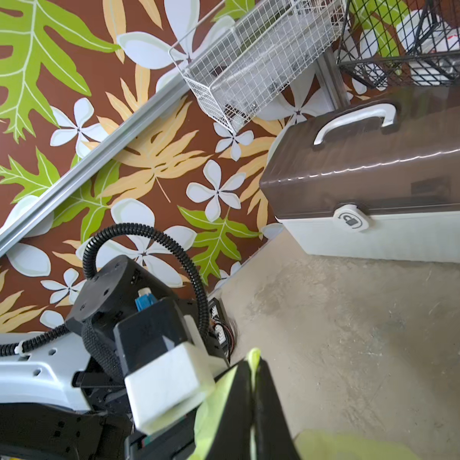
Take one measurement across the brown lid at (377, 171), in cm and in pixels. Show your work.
Actual size: about 17.5 cm
Edge pixels: (374, 99), (380, 213)
Apparent size = sqrt((380 - 374)^2 + (213 - 99)^2) = 114 px
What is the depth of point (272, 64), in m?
0.422
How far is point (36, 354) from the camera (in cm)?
24.9
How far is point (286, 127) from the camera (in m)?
0.648
